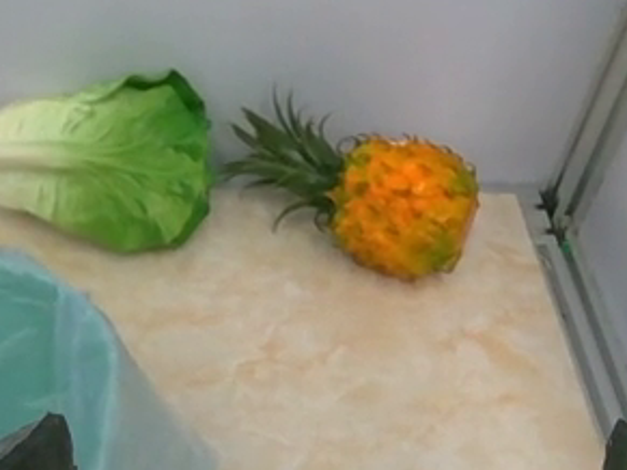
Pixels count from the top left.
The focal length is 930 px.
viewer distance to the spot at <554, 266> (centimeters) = 78.1
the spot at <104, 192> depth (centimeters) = 66.5
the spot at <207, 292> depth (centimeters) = 68.3
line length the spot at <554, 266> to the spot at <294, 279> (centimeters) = 23.2
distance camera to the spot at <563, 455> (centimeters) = 62.0
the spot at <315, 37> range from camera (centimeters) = 69.7
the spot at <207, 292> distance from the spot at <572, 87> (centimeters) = 33.7
